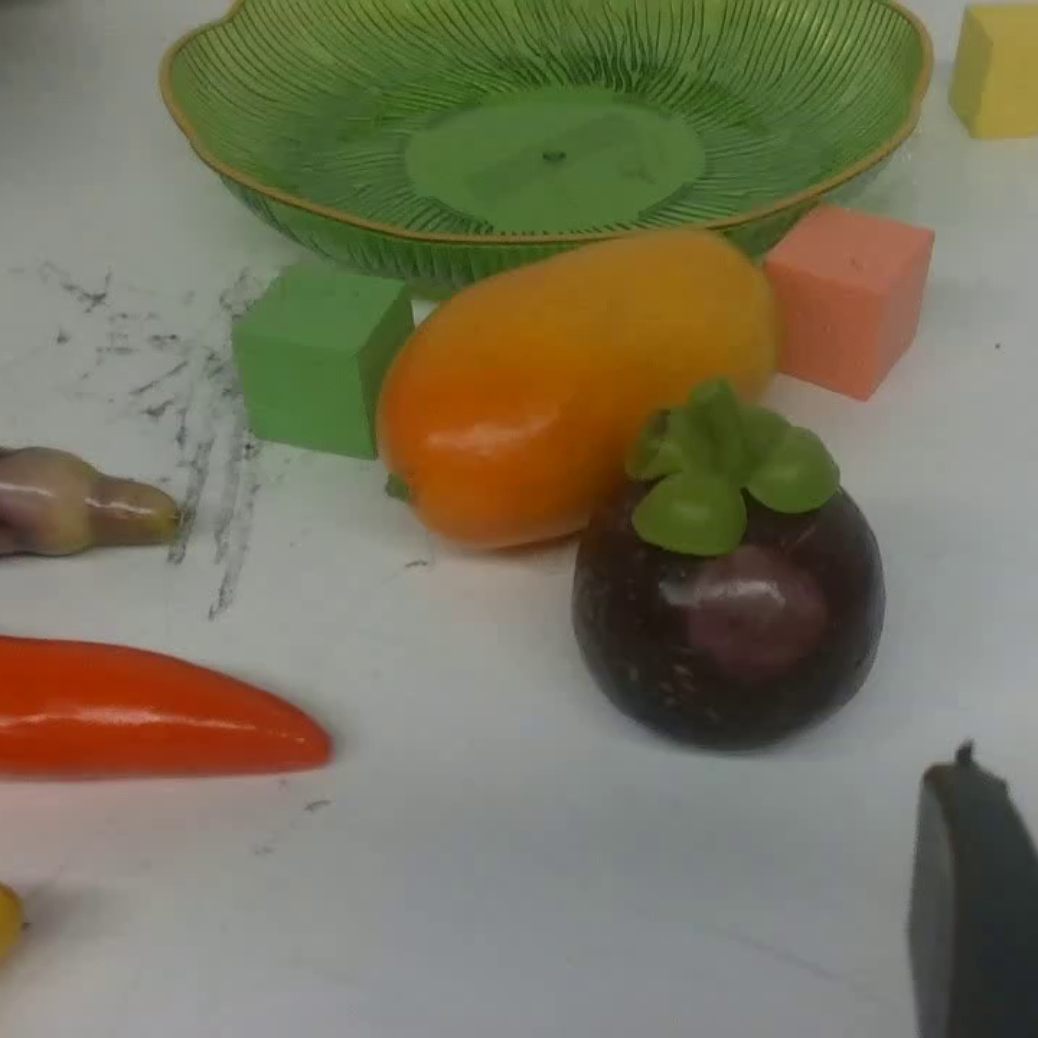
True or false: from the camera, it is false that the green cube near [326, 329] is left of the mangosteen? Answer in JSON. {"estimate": "false"}
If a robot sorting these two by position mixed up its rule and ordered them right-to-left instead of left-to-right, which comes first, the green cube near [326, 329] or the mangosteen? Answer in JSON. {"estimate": "the mangosteen"}
